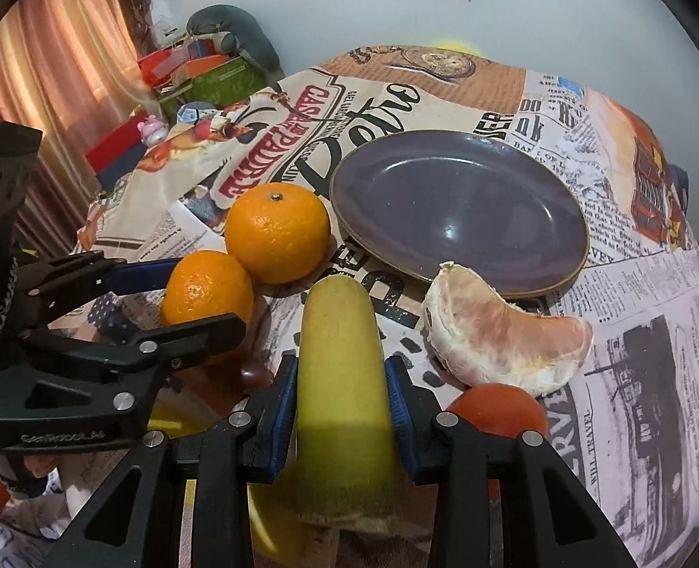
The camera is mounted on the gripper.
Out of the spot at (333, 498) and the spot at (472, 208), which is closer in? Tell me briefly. I'd say the spot at (333, 498).
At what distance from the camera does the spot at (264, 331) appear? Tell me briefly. Looks like 15.7 cm.
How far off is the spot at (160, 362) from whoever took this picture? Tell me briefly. It's roughly 8.6 cm from the lens.
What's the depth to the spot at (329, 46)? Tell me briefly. It's about 102.7 cm away.
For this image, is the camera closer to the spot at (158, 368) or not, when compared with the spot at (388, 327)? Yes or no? yes
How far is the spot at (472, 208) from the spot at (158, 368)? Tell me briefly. Around 20.9 cm, point to point.
